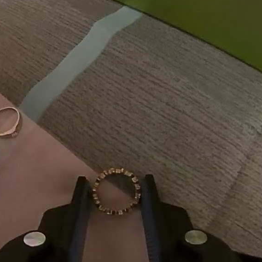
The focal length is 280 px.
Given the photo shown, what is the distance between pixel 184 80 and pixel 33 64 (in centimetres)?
8.5

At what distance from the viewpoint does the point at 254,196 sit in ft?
0.401

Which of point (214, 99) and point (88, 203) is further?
point (214, 99)

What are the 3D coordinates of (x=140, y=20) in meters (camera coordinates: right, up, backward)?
(0.006, 0.068, -0.165)

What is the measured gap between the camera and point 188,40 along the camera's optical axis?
158mm

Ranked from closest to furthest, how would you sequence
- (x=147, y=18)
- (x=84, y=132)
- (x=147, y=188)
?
(x=147, y=188) → (x=84, y=132) → (x=147, y=18)

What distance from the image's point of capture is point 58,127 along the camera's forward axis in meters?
0.137

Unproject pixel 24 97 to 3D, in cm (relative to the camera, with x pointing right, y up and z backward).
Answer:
(-5.7, 1.7, -14.3)

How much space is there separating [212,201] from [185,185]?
0.048ft

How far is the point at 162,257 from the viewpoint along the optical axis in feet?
0.248

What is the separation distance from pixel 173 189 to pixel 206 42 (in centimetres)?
8.9

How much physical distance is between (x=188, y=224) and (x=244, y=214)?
42mm

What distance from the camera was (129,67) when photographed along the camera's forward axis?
5.93 inches

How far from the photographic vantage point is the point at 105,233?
117mm

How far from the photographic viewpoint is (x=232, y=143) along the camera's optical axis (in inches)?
5.23

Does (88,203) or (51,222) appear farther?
(88,203)

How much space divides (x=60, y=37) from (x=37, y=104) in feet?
0.153

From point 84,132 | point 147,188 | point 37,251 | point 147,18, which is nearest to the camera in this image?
point 37,251

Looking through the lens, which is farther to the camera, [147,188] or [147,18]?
[147,18]

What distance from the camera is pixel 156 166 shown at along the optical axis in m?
0.129

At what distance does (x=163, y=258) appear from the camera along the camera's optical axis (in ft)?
0.248

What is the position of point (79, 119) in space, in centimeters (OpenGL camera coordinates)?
(-2.5, 0.5, -13.8)

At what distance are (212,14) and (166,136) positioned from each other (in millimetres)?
69
